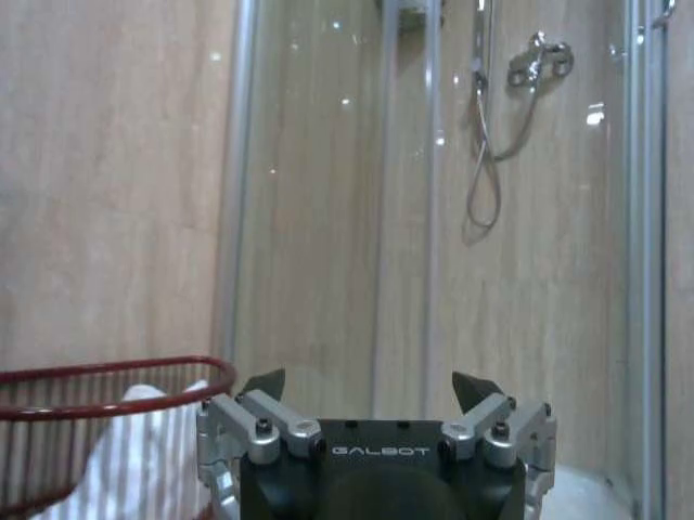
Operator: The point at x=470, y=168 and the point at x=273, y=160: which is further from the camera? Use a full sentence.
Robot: Comparing the point at x=273, y=160 and the point at x=470, y=168, the more distant object is the point at x=470, y=168.
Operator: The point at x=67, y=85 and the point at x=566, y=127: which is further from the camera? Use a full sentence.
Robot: Comparing the point at x=566, y=127 and the point at x=67, y=85, the more distant object is the point at x=566, y=127.
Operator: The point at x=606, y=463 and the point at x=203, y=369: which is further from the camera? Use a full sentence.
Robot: Comparing the point at x=203, y=369 and the point at x=606, y=463, the more distant object is the point at x=606, y=463.
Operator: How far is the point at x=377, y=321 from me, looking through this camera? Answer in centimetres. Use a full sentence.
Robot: The point at x=377, y=321 lies at roughly 62.5 cm from the camera.
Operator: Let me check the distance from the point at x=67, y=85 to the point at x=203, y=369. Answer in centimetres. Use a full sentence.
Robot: The point at x=67, y=85 and the point at x=203, y=369 are 42.5 cm apart.
